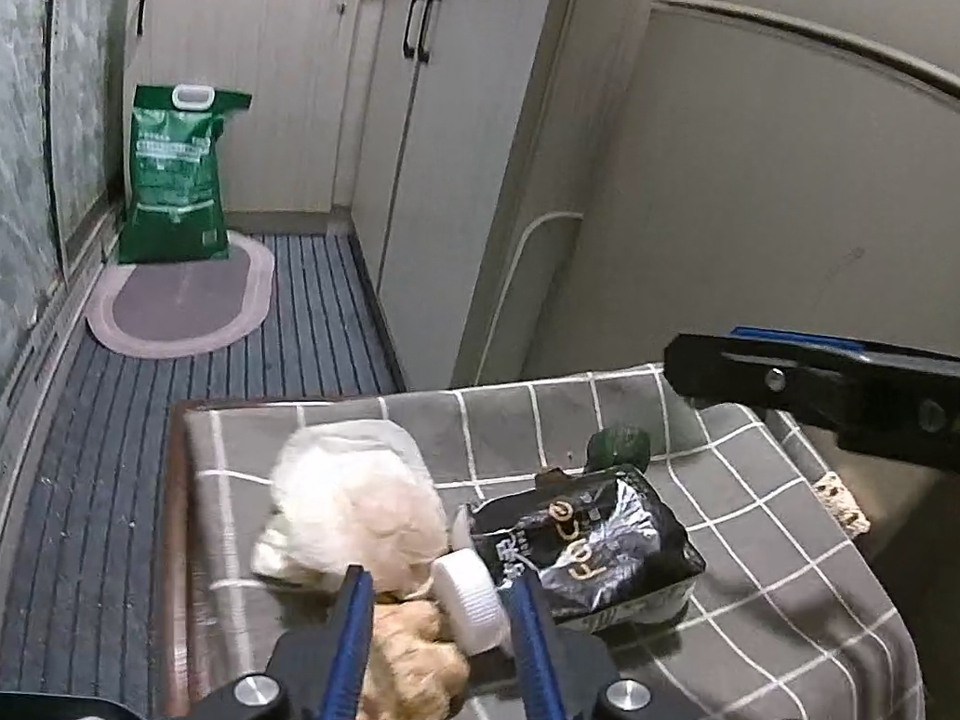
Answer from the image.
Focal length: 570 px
Input: Suppose a pointer is wrongly resting on the white cap located at <470, 601> instead of the green sack. To fix it, should it slide left or right in the picture?
A. left
B. right
Output: A. left
Input: If a cloth were dragged sideways across the view toward the right, which would be the final one it met, the green sack or the white cap located at <470, 601>?
A. the white cap
B. the green sack
Output: A. the white cap
Input: If the screen darkens row by row starting at the top, which of the green sack or the white cap located at <470, 601> goes dark first?
A. the green sack
B. the white cap
Output: A. the green sack
